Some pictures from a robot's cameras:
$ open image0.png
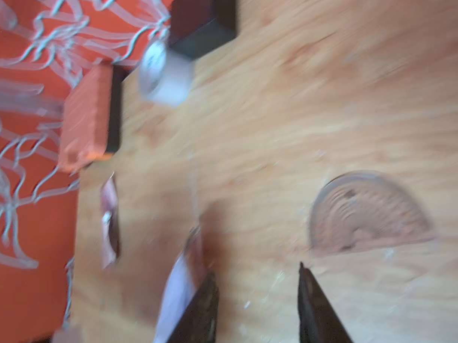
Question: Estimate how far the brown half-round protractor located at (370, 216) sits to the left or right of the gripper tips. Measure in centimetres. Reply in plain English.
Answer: With respect to the gripper tips, the lateral displacement of the brown half-round protractor located at (370, 216) is 8.9 cm to the right.

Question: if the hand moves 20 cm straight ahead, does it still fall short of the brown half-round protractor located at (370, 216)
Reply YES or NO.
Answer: NO

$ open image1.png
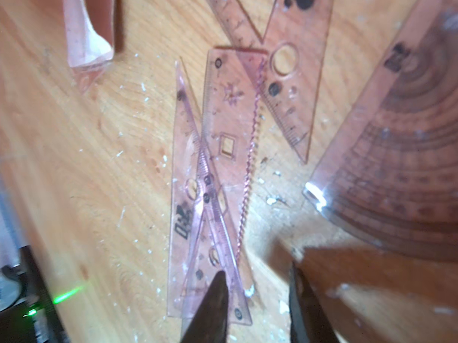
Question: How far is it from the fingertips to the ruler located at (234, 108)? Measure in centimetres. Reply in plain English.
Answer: The Euclidean distance from the gripper fingertips to the ruler located at (234, 108) is 6.6 cm.

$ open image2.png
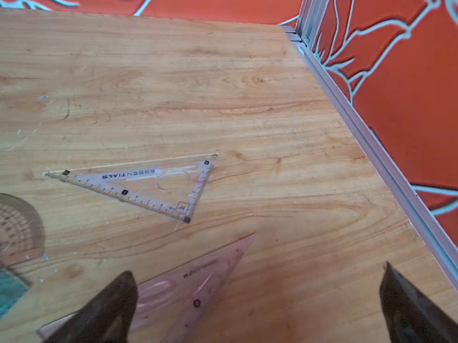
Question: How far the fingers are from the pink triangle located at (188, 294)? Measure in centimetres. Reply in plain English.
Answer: From the end effector fingertips to the pink triangle located at (188, 294) it is 8.7 cm.

